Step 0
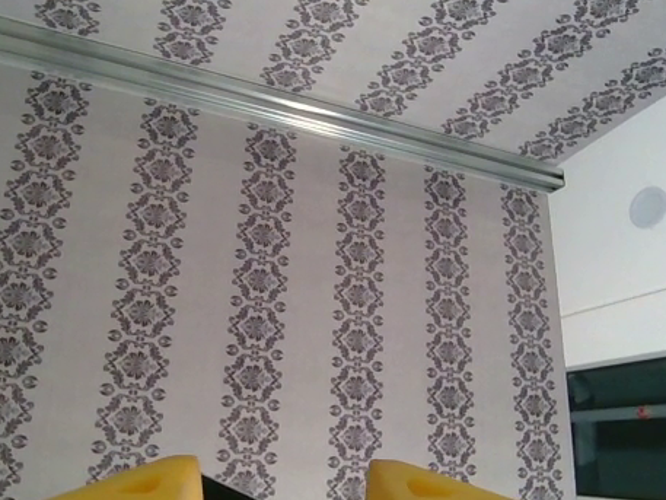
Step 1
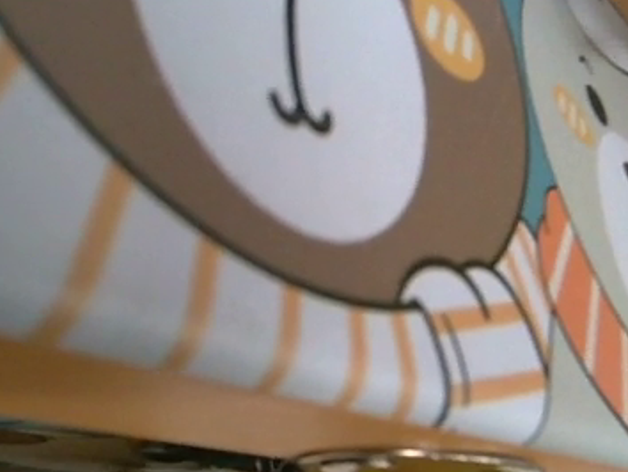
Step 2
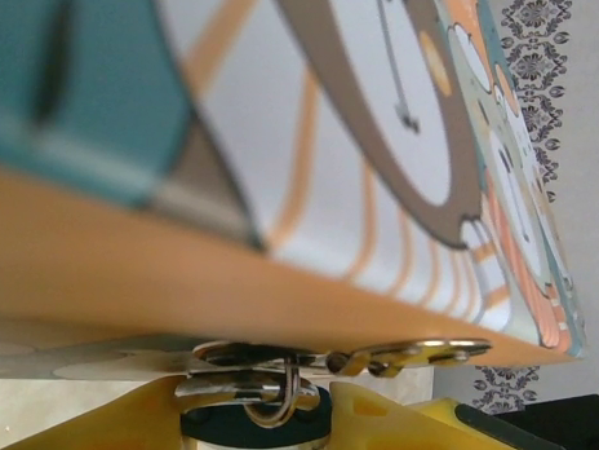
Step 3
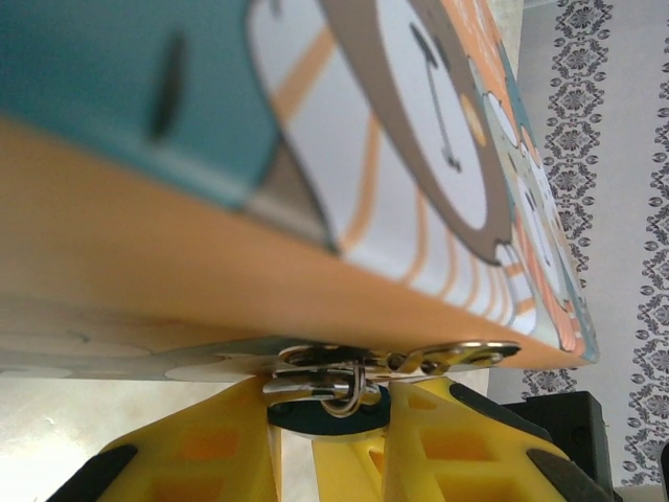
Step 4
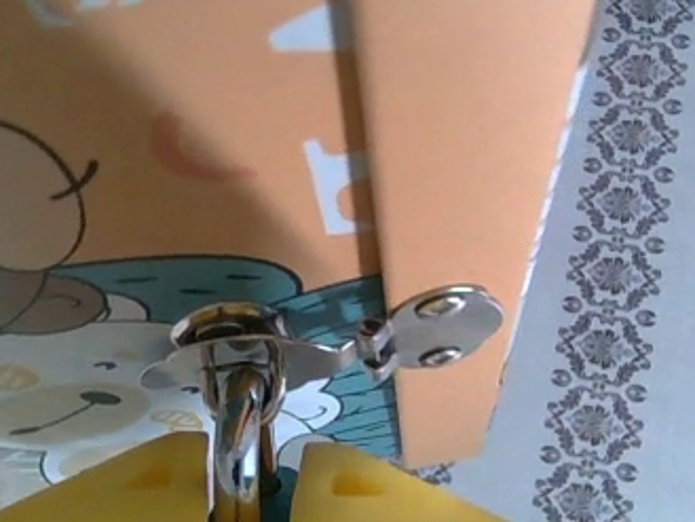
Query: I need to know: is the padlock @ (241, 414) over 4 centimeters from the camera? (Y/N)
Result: Y
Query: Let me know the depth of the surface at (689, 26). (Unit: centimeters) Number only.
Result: 73.2
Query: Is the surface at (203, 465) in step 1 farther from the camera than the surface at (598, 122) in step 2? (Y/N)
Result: N
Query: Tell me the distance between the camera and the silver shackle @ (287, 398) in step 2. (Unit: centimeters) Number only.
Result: 7.6
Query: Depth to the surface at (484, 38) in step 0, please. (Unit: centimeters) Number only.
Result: 67.8
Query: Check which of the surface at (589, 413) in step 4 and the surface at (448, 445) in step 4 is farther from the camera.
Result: surface at (589, 413) in step 4
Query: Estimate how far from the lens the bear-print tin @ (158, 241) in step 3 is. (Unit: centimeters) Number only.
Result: 3.6
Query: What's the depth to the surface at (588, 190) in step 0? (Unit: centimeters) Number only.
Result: 93.1
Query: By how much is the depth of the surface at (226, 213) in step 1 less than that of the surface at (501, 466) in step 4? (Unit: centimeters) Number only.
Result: 64.8
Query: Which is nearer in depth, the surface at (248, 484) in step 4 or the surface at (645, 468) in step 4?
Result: surface at (248, 484) in step 4
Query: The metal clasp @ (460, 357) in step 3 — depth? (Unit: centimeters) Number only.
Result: 7.3
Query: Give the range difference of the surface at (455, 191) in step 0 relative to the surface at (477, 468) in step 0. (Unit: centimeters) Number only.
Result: 12.4
